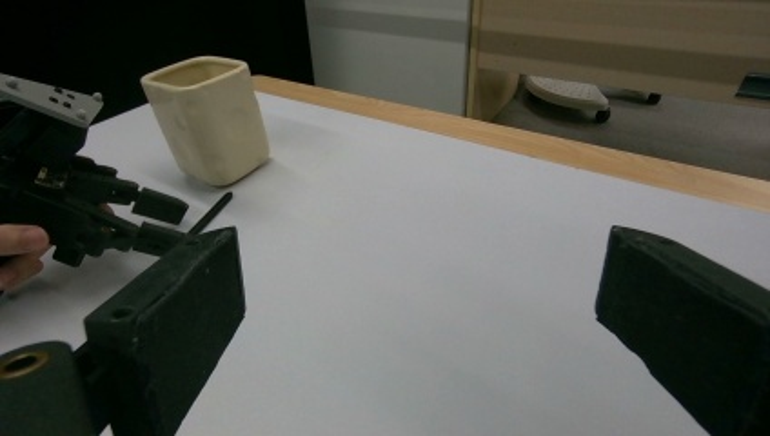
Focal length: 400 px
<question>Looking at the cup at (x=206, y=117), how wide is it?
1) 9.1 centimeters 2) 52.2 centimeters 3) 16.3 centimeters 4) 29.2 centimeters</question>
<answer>1</answer>
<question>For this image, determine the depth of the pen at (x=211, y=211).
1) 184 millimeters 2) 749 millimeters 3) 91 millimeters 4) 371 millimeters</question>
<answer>4</answer>
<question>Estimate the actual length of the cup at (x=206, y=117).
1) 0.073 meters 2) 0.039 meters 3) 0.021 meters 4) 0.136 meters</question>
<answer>4</answer>
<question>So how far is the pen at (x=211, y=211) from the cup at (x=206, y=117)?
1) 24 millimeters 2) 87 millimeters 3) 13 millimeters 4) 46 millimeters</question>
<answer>2</answer>
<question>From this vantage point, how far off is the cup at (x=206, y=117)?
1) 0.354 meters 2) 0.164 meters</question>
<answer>1</answer>
